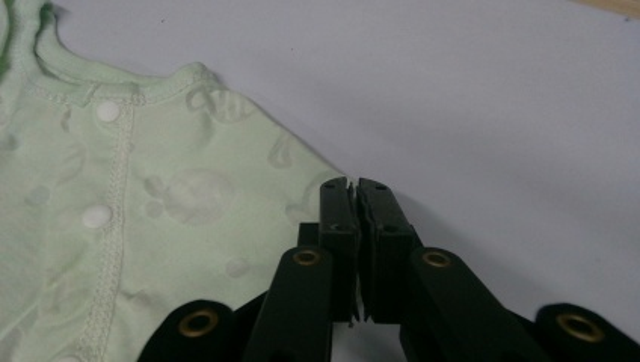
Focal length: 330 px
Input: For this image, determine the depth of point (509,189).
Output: 0.113 m.
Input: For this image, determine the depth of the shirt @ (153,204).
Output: 0.117 m.
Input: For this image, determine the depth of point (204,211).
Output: 0.114 m.
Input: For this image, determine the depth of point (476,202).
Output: 0.112 m.
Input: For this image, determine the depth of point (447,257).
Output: 0.069 m.
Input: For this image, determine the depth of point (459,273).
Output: 0.064 m.
